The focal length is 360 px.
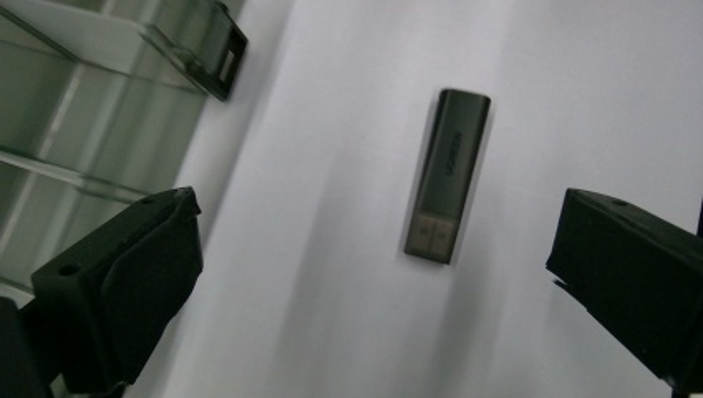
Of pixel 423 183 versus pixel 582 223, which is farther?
pixel 423 183

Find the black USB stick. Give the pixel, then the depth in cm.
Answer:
(446, 176), 12.4 cm

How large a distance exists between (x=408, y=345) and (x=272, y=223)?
6.6cm

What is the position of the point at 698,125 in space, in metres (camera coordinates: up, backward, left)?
(0.026, -0.128, -0.124)

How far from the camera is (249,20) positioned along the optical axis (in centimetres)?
15.2

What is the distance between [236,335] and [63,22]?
12.1 centimetres

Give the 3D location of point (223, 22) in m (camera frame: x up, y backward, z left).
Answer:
(0.062, -0.125, 0.045)

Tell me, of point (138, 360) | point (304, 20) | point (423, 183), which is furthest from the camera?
point (304, 20)

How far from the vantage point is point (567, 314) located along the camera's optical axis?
121 mm

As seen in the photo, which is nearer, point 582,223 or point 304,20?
point 582,223

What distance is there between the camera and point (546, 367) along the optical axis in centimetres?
11.9

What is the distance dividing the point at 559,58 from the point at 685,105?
0.152 ft

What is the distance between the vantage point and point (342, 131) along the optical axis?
139 millimetres

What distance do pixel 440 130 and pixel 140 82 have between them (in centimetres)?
9.7

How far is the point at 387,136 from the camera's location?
0.137 metres

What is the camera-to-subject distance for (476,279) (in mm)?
126

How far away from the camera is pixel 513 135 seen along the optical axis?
0.436ft

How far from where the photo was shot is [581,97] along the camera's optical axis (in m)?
0.133
